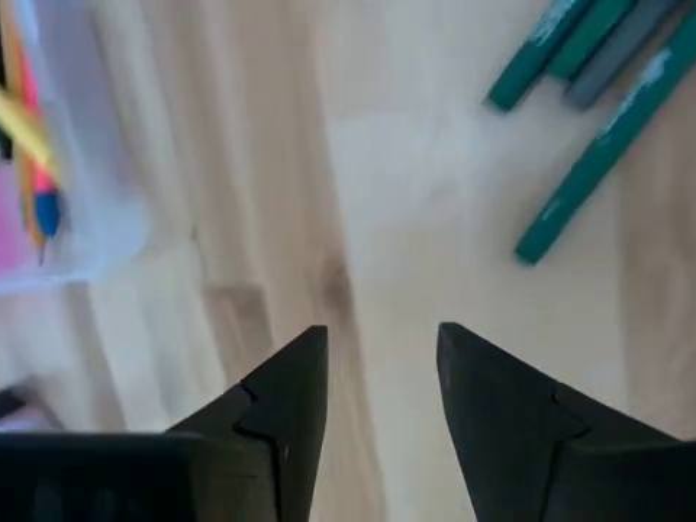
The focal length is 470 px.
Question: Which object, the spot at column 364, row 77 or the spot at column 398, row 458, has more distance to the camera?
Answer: spot at column 398, row 458

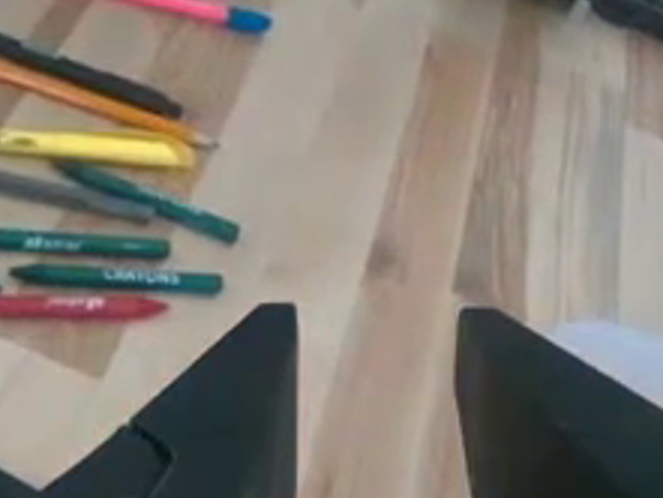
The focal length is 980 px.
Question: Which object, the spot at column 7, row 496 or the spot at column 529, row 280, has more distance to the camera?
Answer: spot at column 529, row 280

